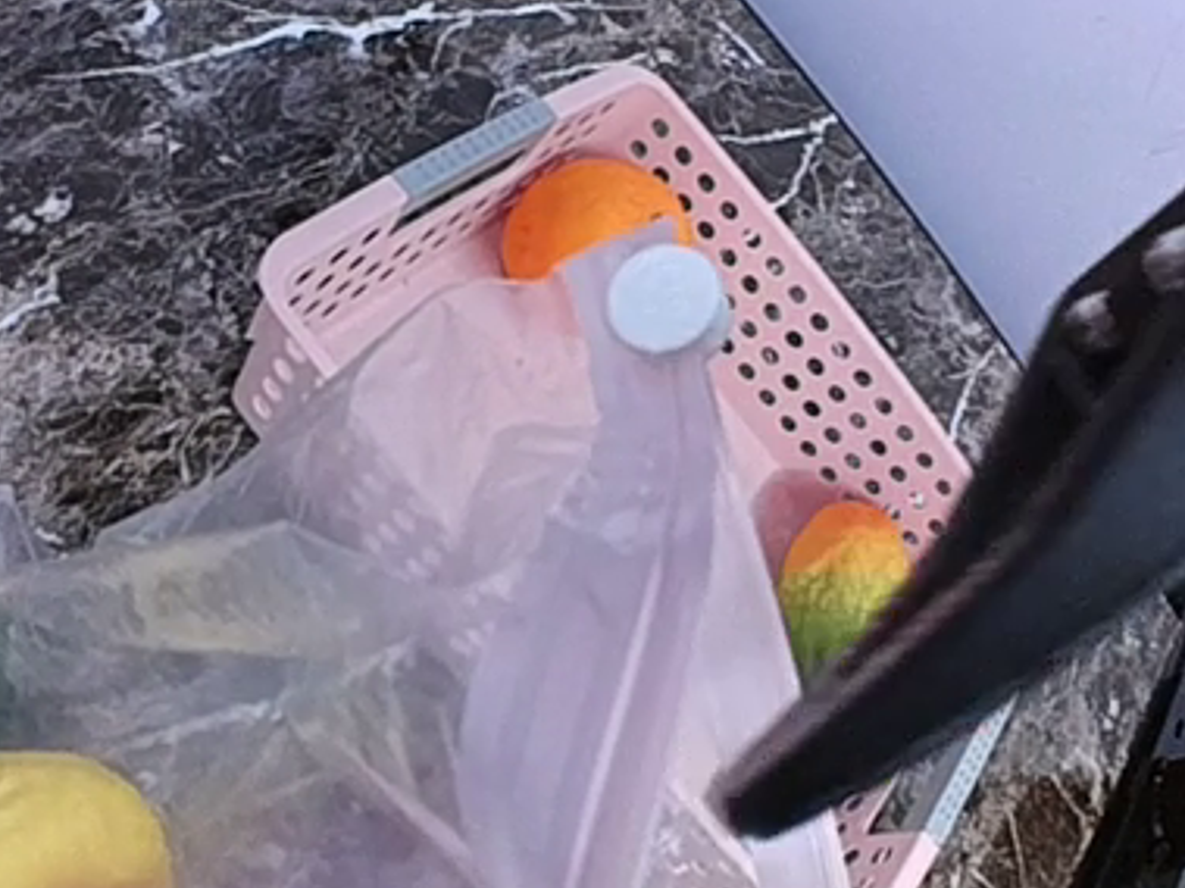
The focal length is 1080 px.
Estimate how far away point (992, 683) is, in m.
0.074
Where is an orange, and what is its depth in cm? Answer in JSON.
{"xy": [586, 204], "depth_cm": 40.4}
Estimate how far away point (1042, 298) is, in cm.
67.6
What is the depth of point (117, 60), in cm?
39.6
